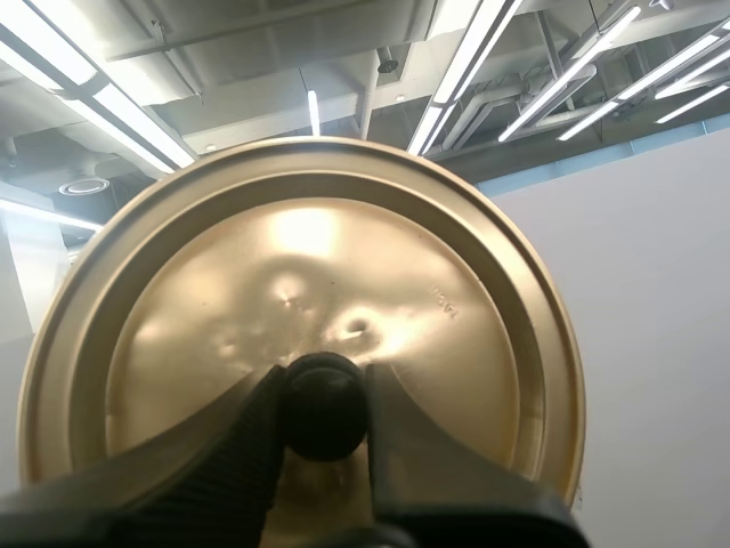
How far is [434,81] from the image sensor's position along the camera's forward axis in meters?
3.486

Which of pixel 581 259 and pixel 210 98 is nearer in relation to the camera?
pixel 581 259

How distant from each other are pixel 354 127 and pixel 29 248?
2.781m

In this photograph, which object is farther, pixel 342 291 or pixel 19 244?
pixel 19 244

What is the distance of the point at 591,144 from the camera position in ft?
15.812

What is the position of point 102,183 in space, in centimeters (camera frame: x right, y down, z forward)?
(-228.9, -75.7, 371.1)

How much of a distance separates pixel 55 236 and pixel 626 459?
4.463 meters

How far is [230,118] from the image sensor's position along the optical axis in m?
3.164

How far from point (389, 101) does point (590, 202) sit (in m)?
3.387

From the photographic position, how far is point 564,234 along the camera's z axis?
48.8 centimetres

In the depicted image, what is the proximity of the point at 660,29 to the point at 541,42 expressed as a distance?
96.9 cm

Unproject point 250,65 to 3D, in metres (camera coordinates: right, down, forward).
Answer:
(-0.626, -1.056, 2.245)

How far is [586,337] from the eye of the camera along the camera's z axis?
1.584ft

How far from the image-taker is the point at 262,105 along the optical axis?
10.244ft

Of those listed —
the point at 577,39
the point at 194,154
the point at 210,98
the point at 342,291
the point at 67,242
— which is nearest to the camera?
the point at 342,291

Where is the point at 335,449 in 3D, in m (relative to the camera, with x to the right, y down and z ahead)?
(-0.010, 0.047, 0.118)

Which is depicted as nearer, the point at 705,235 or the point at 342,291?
the point at 342,291

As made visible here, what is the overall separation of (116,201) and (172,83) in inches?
87.68

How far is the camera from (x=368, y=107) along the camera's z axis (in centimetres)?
348.6

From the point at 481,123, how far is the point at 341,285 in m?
4.985

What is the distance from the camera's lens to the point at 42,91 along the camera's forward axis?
2060 millimetres

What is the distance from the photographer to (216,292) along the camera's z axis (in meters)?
0.144

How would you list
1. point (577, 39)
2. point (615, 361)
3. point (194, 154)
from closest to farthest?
point (615, 361)
point (194, 154)
point (577, 39)
